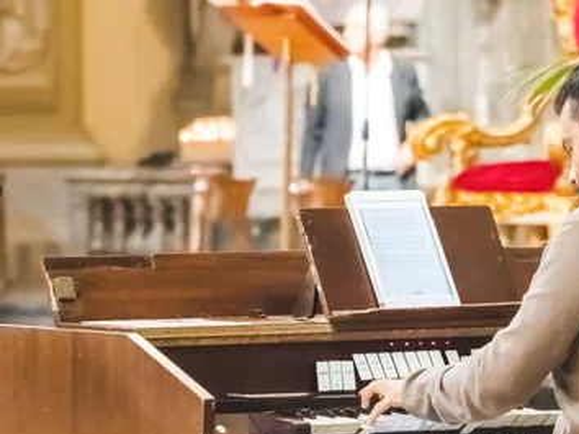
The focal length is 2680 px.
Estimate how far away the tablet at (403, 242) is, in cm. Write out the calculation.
Edges: (382, 190), (421, 308)
Physical span ~ 28.7 cm
Span in pixels = sqrt((421 - 382)**2 + (308 - 190)**2) = 124 px
Distance from the camera = focal length * physical span / span in pixels = 2680 * 28.7 / 124 = 620.3 cm
